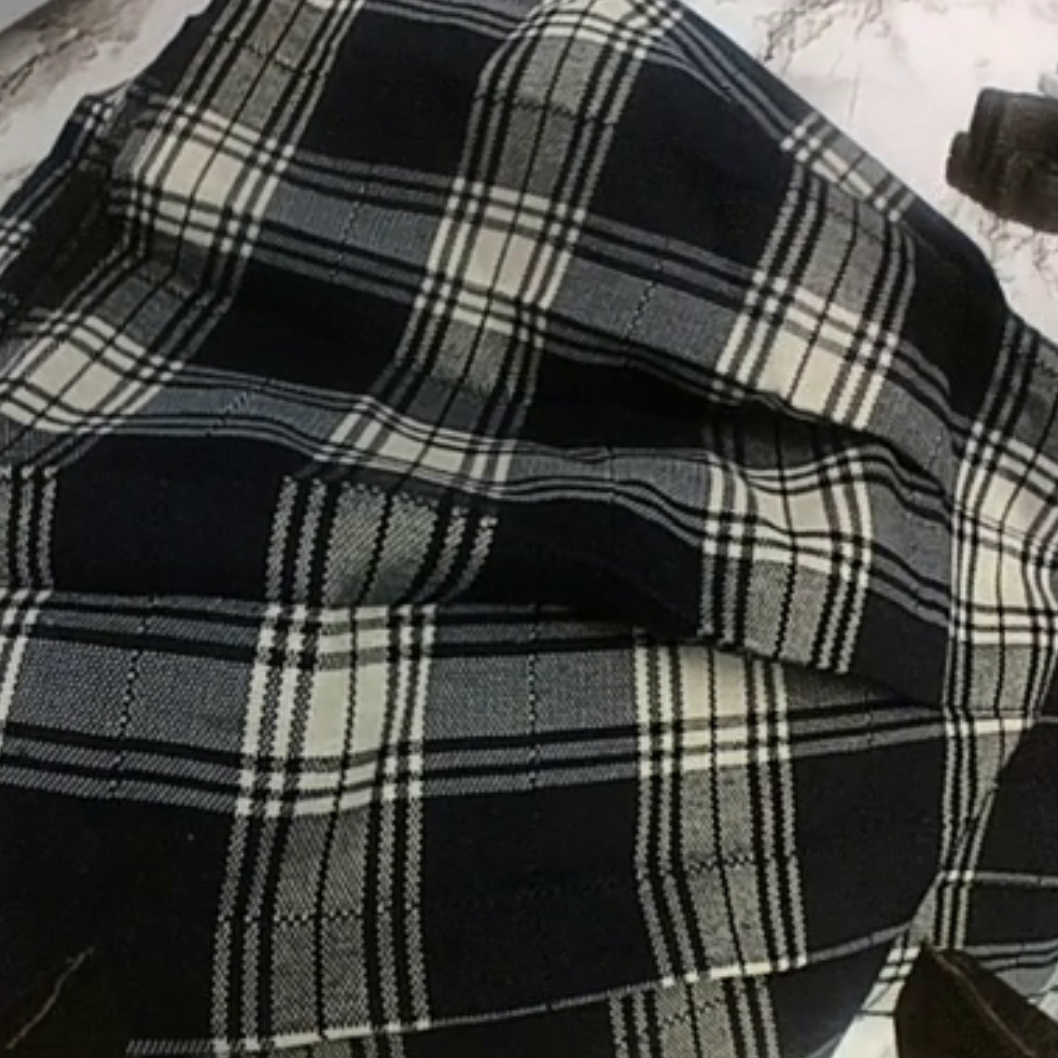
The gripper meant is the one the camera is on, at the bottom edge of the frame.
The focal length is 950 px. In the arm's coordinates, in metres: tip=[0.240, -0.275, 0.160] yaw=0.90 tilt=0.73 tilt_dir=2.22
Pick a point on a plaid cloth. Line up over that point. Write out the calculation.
Plaid cloth: pixel (494, 611)
Going straight down, the gripper lands at: (421, 922)
Error right in the picture ≈ 0.016 m
Error up in the picture ≈ 0.063 m
Picture right, in the arm's axes = (cos(yaw), sin(yaw)) = (cos(0.90), sin(0.90)) = (0.622, 0.783)
Picture up, in the arm's axes = (-sin(yaw), cos(yaw)) = (-0.783, 0.622)
Move = error right × picture right + error up × picture up = 0.016 × (0.622, 0.783) + 0.063 × (-0.783, 0.622) = (-0.039, 0.052) m
Target = tip + move = (0.240, -0.275) + (-0.039, 0.052) = (0.201, -0.223) m
Length of the move = √((-0.039)² + 0.052²) = 0.065 m
Already lined up (within 0.02 m)? 0.065 ≥ 0.02, so no
